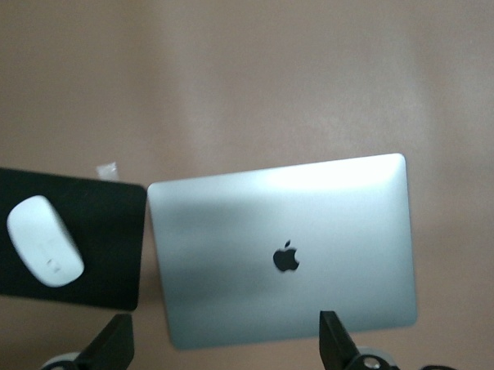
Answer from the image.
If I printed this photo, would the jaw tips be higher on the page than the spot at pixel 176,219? no
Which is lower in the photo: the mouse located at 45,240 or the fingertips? the fingertips
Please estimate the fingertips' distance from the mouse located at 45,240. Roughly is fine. 31 centimeters
